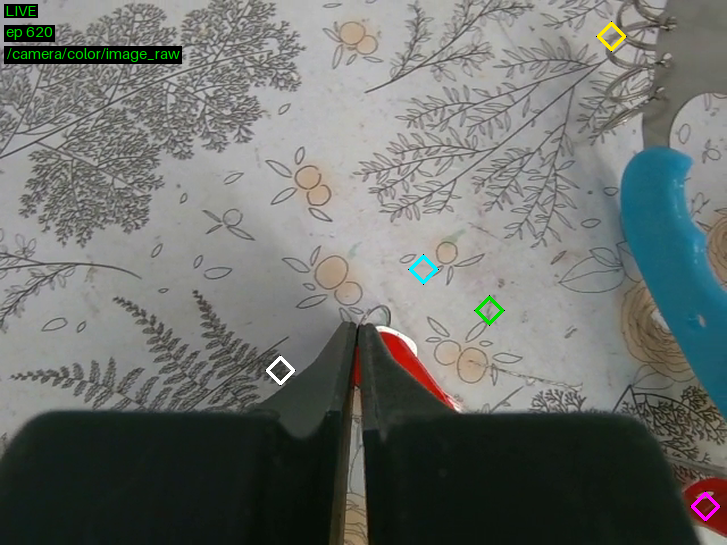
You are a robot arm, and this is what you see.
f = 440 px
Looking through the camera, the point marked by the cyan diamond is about 16.2 centimetres away.
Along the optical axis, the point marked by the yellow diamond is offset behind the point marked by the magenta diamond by 2.8 centimetres.
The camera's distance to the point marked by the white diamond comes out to 15.5 centimetres.
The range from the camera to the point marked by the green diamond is 16.1 centimetres.
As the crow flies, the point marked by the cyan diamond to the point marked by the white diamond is 6.3 centimetres.
